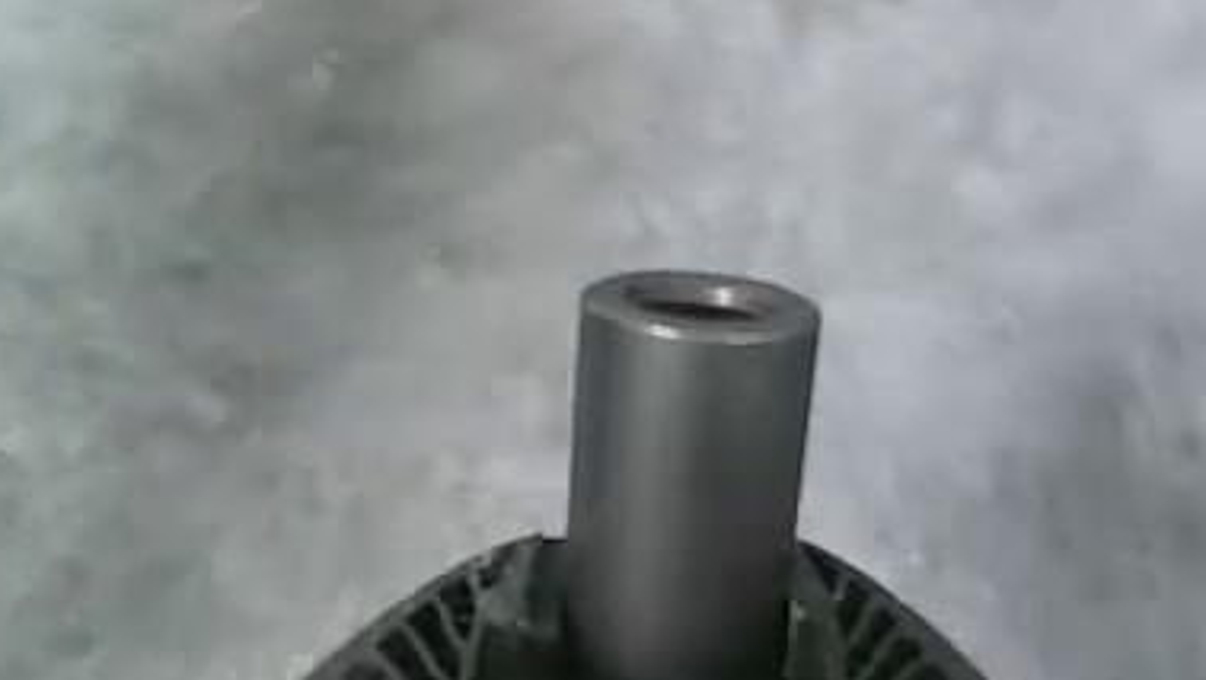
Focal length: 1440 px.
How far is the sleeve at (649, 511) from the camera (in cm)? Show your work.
Real size ≈ 1.9 cm
Endpoints: (568, 506), (794, 521)
Size in pixels = √((794 - 568)² + (521 - 506)²) = 226 px
Depth = focal length × real size / size in pixels = 1440 × 1.9 / 226 = 12.1 cm
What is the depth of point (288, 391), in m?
0.242
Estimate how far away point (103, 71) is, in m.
0.267
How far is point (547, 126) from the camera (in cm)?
25.1
